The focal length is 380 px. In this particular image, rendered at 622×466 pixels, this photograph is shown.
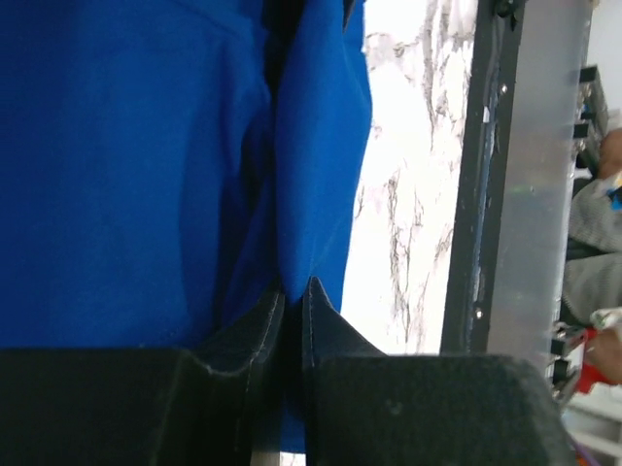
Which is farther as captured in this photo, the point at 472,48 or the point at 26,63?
the point at 472,48

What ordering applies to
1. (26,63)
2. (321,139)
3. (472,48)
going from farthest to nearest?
(472,48) → (321,139) → (26,63)

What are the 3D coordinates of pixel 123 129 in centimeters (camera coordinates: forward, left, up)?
(11.8, 6.0, 3.4)

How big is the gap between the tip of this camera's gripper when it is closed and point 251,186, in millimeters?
44

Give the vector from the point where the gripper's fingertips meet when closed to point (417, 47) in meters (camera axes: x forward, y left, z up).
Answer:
(0.121, -0.081, 0.155)

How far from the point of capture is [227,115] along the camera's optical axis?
14.3 cm

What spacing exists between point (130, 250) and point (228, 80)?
0.235 feet

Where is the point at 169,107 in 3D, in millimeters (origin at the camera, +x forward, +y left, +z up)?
(129, 49, 45)

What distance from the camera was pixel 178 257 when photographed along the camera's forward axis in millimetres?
138

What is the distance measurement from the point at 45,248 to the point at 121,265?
0.022m

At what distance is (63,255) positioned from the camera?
0.109 metres

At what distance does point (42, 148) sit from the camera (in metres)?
0.104

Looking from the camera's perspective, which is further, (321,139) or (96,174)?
(321,139)

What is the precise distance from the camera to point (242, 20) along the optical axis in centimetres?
14.5

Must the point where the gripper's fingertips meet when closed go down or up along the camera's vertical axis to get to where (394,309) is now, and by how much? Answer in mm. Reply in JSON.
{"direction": "down", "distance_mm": 33}

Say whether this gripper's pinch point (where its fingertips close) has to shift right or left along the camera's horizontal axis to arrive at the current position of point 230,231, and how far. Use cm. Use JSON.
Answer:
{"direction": "left", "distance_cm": 2.6}

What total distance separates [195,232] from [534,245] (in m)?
0.570

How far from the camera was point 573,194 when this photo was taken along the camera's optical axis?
0.941m

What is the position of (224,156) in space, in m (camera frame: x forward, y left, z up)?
(0.145, 0.034, 0.031)

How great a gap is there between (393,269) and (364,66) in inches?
5.42

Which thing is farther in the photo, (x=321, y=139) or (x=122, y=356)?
(x=321, y=139)

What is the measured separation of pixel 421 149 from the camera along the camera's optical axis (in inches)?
11.25

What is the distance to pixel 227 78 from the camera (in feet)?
0.465

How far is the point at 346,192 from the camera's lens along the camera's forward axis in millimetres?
165

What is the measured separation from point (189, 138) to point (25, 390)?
0.382 feet

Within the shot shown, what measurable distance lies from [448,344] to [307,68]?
30.2 centimetres

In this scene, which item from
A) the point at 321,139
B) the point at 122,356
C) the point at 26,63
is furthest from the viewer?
the point at 321,139
